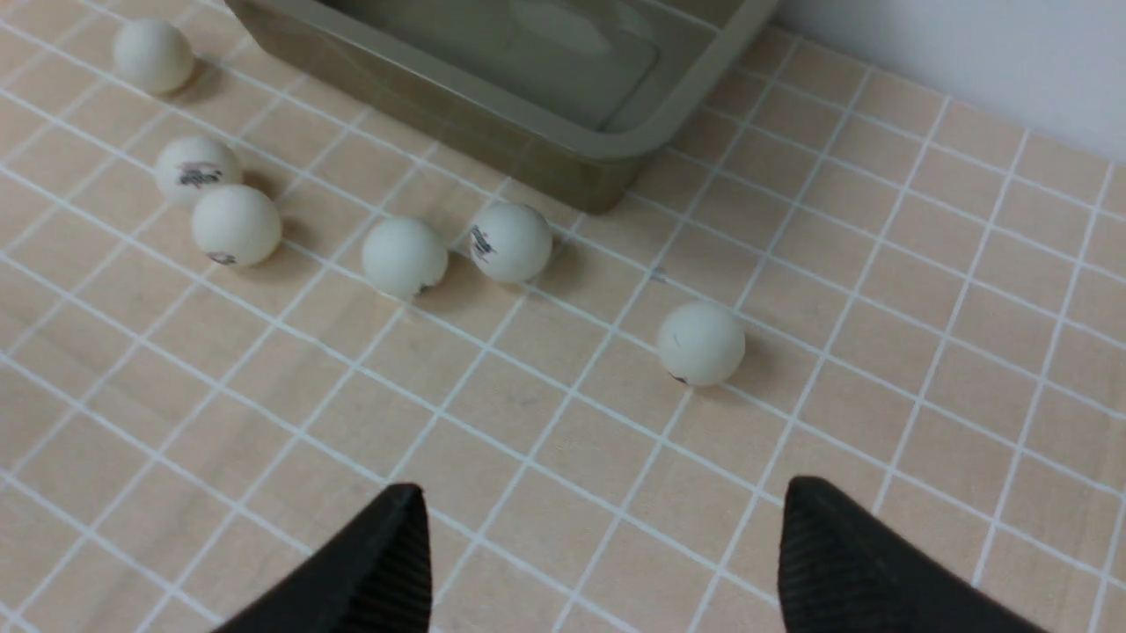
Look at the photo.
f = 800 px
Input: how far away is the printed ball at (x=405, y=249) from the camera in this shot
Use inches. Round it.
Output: Looks like 14 inches.
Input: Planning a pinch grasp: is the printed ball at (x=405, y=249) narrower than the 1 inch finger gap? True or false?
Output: false
